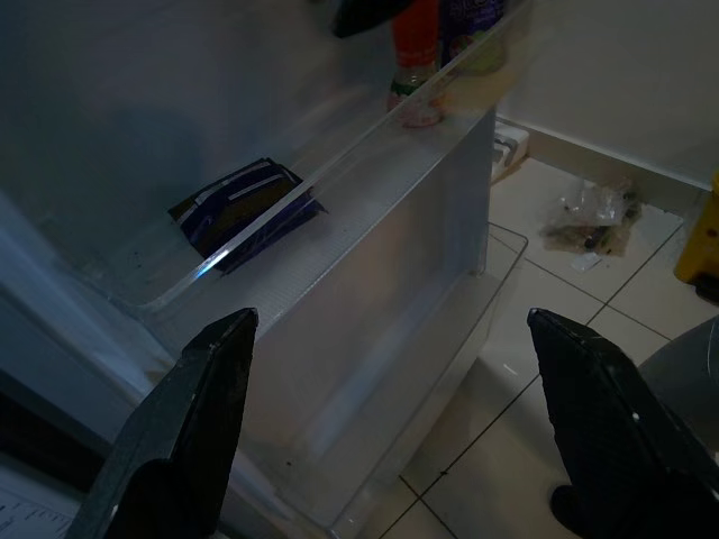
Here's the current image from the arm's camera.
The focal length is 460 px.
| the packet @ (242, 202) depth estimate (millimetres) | 228 |
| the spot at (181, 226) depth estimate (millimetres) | 230 |
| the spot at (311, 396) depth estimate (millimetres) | 462 |
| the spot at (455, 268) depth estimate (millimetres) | 621 |
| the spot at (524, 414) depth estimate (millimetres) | 788 |
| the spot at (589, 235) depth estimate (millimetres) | 943 |
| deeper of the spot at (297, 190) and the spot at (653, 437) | spot at (297, 190) |
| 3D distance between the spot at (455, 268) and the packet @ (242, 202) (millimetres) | 436 |
